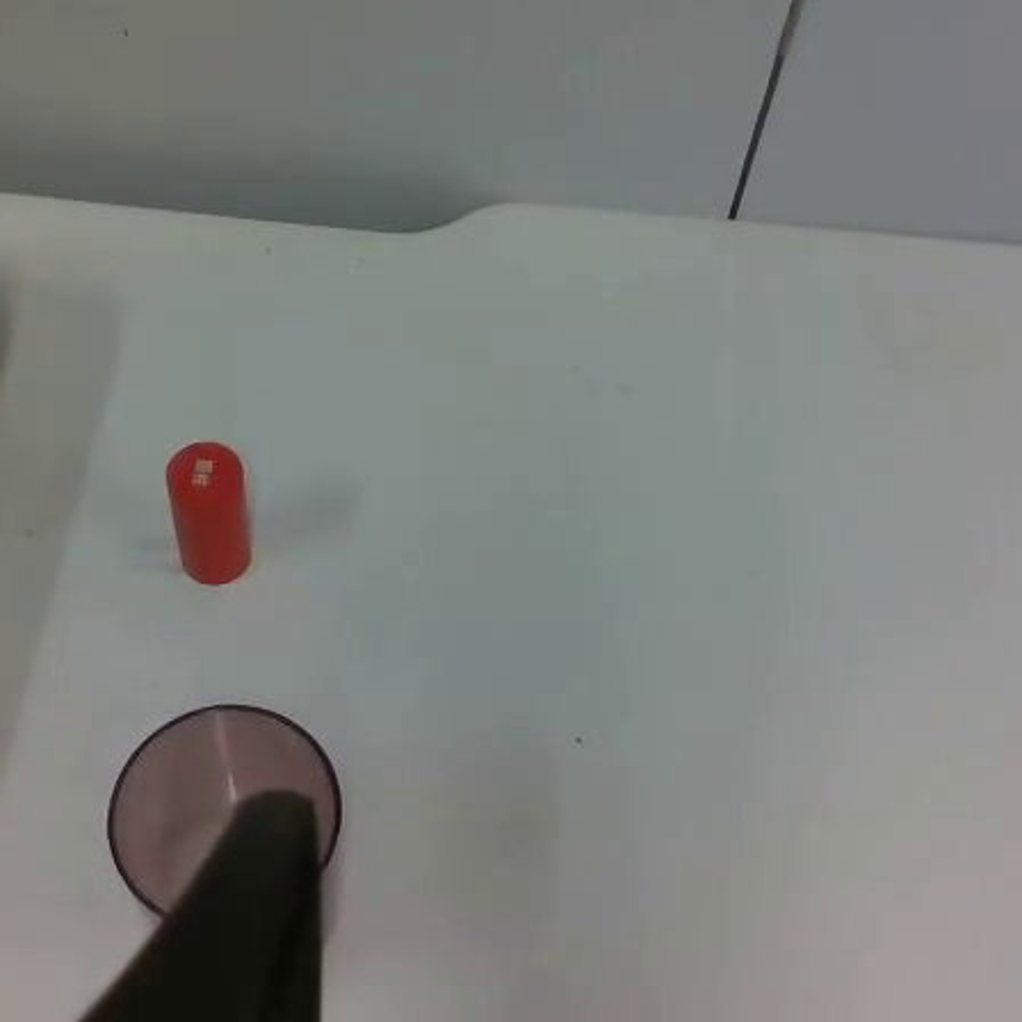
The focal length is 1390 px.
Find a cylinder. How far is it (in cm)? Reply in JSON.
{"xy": [204, 509], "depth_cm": 52.3}
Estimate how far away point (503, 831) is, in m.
0.510
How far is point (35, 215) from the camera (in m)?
0.691
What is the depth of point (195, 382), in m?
0.631
